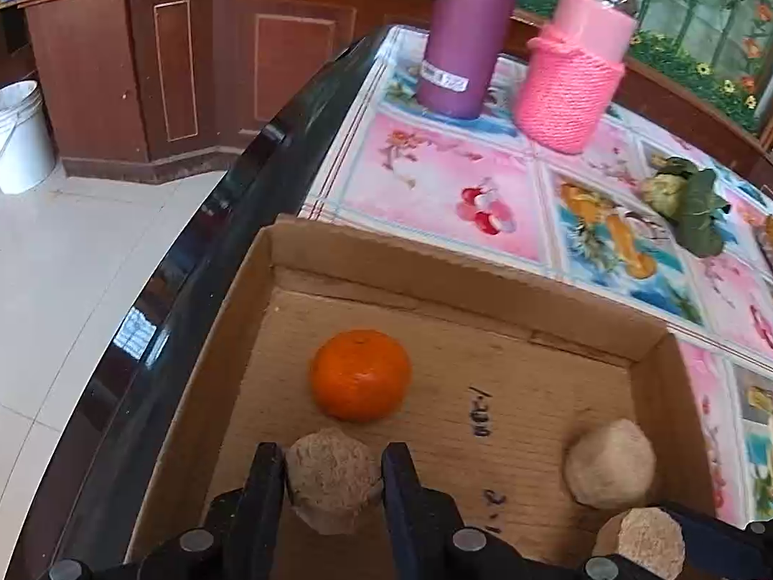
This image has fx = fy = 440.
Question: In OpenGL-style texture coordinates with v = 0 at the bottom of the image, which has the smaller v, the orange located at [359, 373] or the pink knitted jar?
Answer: the orange

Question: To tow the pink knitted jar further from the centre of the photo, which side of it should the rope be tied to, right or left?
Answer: right

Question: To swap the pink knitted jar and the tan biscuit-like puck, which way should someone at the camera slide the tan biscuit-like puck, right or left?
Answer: right

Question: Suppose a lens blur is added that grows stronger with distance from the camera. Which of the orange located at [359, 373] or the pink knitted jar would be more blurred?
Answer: the pink knitted jar

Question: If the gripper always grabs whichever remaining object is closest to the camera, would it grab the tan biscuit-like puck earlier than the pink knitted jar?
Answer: yes

